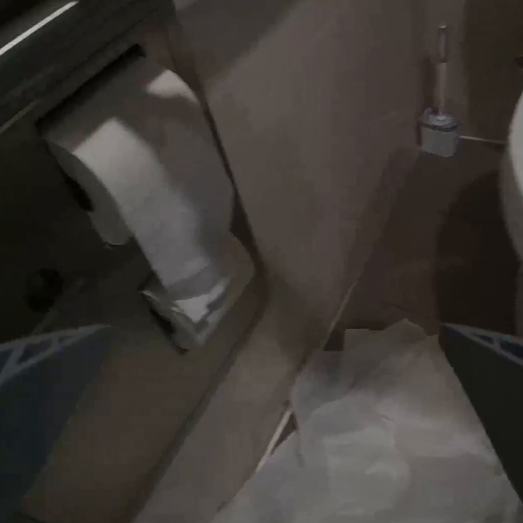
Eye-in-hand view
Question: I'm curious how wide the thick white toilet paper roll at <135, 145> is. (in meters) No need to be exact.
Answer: 0.13 meters.

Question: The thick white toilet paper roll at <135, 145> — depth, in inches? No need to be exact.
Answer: 15 inches.

